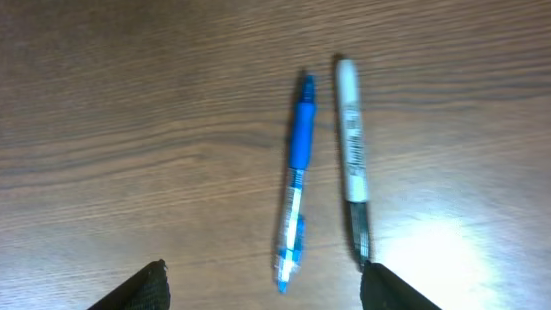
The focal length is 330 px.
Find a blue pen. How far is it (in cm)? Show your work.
Pixel: (293, 225)
Endpoints: (285, 291), (307, 75)
Apparent size = √((307 − 285)² + (291 − 75)²) = 217 px
True size ≈ 14.8 cm
Distance = focal length × true size / apparent size = 330 × 14.8 / 217 = 22.5 cm
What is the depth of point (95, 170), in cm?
22.3
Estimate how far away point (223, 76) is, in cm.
20.7
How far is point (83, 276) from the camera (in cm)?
23.7
